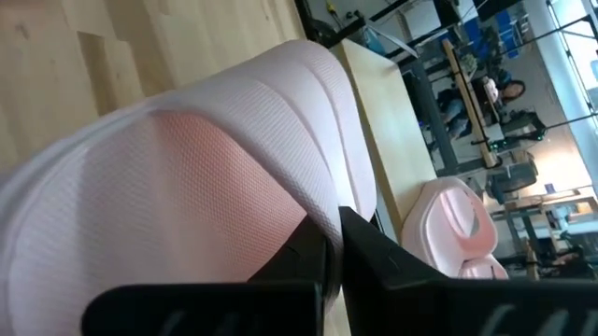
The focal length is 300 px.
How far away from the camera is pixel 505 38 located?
3.781 m

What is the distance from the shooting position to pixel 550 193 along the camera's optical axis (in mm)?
4005

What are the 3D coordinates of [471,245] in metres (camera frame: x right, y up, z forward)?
(0.222, -0.104, 0.400)

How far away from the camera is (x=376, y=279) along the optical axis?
61mm

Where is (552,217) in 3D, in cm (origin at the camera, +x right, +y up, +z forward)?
(324.5, -65.2, 390.5)

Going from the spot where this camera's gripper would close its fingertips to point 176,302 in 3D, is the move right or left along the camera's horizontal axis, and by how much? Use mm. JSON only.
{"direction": "left", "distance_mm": 26}

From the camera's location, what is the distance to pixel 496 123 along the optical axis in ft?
9.018

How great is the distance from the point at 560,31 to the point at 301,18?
14.491 ft

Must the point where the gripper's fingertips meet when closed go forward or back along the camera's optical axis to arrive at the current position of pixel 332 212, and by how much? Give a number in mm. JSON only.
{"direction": "back", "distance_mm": 23}

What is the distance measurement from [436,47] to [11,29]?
3427 millimetres

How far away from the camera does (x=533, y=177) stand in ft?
13.634

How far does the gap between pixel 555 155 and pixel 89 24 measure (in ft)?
16.589

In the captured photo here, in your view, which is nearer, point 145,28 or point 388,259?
point 388,259

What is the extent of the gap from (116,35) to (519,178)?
513.5 cm

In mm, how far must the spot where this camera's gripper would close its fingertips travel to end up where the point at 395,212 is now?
248

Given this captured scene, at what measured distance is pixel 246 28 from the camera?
46.1 centimetres

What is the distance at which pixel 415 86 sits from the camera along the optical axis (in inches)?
113.82

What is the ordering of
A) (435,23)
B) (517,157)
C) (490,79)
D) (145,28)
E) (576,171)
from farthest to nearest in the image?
1. (517,157)
2. (576,171)
3. (435,23)
4. (490,79)
5. (145,28)

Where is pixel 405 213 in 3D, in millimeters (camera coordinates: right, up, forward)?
(116, -52, 350)

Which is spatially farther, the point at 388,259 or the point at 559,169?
the point at 559,169

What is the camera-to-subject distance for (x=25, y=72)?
22.8cm

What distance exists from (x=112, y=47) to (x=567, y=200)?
200.36 inches

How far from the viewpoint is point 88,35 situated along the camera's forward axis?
0.272 metres

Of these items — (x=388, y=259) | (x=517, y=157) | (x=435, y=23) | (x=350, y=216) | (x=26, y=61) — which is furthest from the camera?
(x=517, y=157)

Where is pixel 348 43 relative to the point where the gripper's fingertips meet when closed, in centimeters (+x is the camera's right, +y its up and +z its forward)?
(4.1, 16.8, 25.1)

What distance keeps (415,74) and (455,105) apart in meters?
0.494

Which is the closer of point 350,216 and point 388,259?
point 388,259
